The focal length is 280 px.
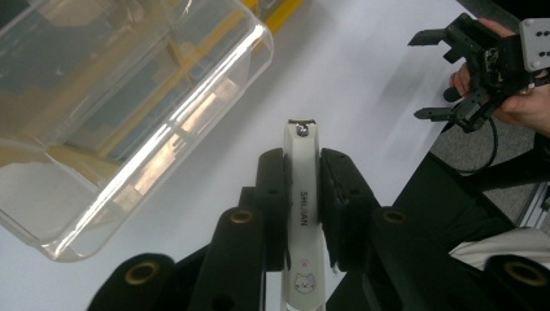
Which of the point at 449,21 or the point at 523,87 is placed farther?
the point at 449,21

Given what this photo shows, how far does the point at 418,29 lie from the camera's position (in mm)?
465

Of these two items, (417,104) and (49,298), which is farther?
(417,104)

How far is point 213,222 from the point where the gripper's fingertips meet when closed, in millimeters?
301

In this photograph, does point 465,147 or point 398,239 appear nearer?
point 398,239

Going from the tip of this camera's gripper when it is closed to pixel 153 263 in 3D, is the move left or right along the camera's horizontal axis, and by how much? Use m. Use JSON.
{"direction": "left", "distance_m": 0.035}

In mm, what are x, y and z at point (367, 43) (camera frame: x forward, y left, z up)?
(450, -148, 181)

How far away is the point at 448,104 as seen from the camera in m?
0.457

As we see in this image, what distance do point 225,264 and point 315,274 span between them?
41 millimetres

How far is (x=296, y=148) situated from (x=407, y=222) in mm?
42

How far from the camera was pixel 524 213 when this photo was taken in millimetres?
1278

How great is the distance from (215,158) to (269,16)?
0.704 feet

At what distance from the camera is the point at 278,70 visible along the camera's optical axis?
42.4 centimetres

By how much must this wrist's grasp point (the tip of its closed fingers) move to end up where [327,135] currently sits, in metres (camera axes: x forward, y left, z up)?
(0.310, -0.069, 0.038)

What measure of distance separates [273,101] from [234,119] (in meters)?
0.064

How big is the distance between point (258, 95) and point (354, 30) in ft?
0.627

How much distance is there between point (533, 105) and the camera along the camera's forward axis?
333mm

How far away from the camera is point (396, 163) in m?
0.434

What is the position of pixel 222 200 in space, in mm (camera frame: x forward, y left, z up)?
(392, 73, -62)

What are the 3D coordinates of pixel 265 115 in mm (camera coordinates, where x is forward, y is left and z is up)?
(414, 15, 59)

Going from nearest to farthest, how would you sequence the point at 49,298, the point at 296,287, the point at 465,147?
the point at 296,287
the point at 49,298
the point at 465,147

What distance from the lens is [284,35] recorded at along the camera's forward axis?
43.2 centimetres

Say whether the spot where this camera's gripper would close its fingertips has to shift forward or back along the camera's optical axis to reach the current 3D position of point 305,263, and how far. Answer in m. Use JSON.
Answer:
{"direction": "back", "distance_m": 0.027}

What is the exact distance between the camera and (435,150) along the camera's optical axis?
1265 millimetres

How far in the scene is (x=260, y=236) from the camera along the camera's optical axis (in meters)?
0.063

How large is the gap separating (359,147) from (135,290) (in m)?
0.409

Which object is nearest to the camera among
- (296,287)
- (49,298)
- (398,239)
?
(398,239)
